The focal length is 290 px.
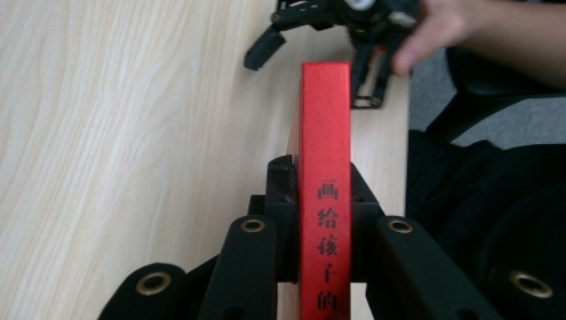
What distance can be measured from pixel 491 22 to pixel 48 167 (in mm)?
415

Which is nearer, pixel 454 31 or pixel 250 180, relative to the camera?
pixel 454 31

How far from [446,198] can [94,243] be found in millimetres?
382

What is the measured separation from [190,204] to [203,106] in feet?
0.314

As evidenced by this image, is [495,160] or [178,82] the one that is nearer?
[178,82]

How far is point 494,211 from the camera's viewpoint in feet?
1.078

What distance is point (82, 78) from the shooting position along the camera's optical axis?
0.274 meters

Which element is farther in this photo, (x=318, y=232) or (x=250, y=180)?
(x=250, y=180)

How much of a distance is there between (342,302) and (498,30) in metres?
0.311

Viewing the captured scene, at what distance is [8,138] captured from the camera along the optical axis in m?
0.253

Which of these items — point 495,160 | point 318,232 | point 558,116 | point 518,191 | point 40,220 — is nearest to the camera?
point 318,232

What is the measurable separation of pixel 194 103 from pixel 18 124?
154 millimetres

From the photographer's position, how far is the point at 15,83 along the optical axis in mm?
265

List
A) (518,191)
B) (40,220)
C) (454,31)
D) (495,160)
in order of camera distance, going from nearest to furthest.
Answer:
1. (454,31)
2. (40,220)
3. (518,191)
4. (495,160)

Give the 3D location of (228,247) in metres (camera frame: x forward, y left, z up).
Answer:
(0.063, 0.012, -0.019)

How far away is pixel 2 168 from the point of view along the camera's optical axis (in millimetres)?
246

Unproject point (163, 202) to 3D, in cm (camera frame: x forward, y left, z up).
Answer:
(25.6, 10.6, -3.7)

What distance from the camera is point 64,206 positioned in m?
0.245

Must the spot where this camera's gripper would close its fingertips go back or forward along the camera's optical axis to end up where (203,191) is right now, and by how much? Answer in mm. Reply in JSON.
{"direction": "forward", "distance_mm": 149}

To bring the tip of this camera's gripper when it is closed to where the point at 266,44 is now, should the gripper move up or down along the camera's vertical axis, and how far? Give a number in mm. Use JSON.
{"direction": "up", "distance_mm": 103}

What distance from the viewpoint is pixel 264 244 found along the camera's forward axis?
2.55 inches

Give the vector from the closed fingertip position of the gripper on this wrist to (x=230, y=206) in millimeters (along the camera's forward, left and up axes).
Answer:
(149, 57, -34)

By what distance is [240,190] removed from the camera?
0.267m

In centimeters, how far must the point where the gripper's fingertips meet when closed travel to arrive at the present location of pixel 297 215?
3.6

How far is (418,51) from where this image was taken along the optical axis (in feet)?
0.656

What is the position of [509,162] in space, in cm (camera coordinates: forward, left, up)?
(36.2, -28.5, -0.2)

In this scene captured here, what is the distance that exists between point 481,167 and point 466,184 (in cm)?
3.3
